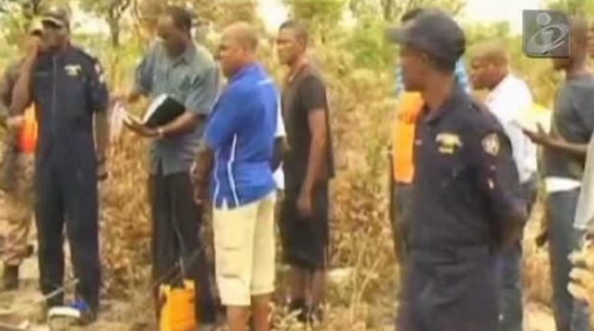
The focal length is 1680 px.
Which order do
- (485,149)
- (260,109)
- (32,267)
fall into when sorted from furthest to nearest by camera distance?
(32,267) → (260,109) → (485,149)

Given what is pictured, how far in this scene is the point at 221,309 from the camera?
289 inches

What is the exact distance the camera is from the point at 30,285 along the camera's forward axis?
736cm

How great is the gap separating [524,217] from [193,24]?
267cm

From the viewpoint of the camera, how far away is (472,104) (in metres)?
4.73

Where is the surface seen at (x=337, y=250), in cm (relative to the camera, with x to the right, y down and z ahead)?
(18, 38, 763)

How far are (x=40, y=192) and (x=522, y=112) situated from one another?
7.48 feet

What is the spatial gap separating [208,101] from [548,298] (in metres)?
1.79

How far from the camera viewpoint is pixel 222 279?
648 centimetres

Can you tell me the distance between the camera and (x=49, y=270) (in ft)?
24.2

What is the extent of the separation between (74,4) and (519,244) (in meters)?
2.42

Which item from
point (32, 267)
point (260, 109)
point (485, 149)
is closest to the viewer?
point (485, 149)

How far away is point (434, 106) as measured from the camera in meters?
4.72

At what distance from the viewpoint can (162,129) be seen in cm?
707

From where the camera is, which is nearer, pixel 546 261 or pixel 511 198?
pixel 511 198

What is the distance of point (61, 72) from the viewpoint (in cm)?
707

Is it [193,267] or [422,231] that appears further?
[193,267]

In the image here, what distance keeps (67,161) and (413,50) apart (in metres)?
2.78

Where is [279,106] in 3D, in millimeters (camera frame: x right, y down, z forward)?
(-70, -230, 6609)

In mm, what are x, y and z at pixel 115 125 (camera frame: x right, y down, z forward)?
(-796, -176, 7385)

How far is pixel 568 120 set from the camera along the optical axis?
6315 millimetres

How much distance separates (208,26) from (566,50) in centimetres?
169
